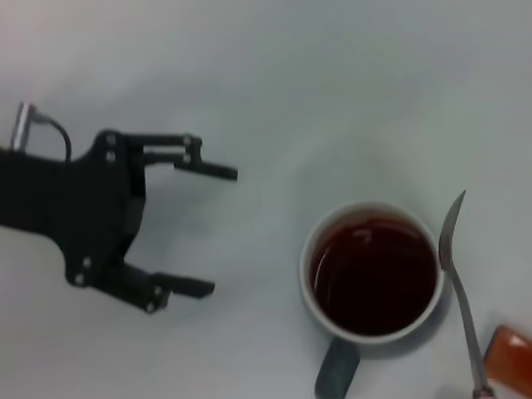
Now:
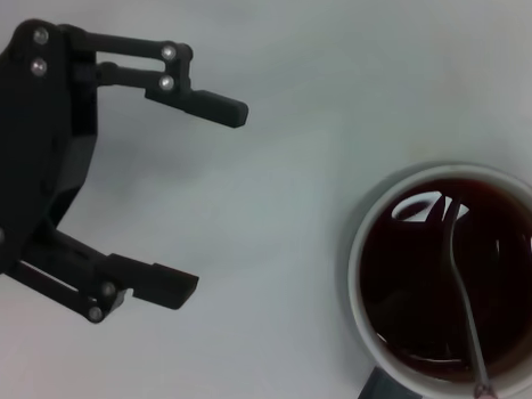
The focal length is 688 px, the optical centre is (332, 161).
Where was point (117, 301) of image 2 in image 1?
[164, 299]
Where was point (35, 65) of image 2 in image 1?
[108, 155]
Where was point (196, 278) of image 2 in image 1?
[213, 284]
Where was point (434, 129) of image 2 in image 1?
[371, 187]
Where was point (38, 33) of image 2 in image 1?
[108, 137]
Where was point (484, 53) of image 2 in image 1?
[400, 134]
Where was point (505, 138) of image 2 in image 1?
[419, 189]
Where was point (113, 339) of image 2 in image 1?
[158, 355]
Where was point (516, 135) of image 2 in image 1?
[426, 186]
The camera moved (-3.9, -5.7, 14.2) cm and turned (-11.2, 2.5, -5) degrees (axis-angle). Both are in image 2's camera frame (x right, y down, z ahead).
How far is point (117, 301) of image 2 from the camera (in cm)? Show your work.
Match in image 1: (164, 299)
Lens distortion: small
With the camera's turn undone = (164, 299) rotated by (11.2, -2.5, 5) degrees = (130, 147)
Disparity in y = 147 - 301 = -154 px
Pixels from centre = 147 - 161 = -14 px
Depth = (focal length * move down - pixels from centre * move ahead) / disparity = (688 * (-5.7) - (-14) * 14.2) / (-154) = (-3921.6 - (-198.8)) / (-154) = -3722.8 / (-154) = 24.2 cm
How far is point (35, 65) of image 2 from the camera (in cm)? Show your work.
Match in image 1: (108, 155)
Lens distortion: small
With the camera's turn undone = (108, 155) rotated by (11.2, -2.5, 5) degrees = (76, -4)
Disparity in y = -4 - 65 = -69 px
Pixels from centre = -4 - 161 = -165 px
Depth = (focal length * move down - pixels from centre * move ahead) / disparity = (688 * (-5.7) - (-165) * 14.2) / (-69) = (-3921.6 - (-2343)) / (-69) = -1578.6 / (-69) = 22.9 cm
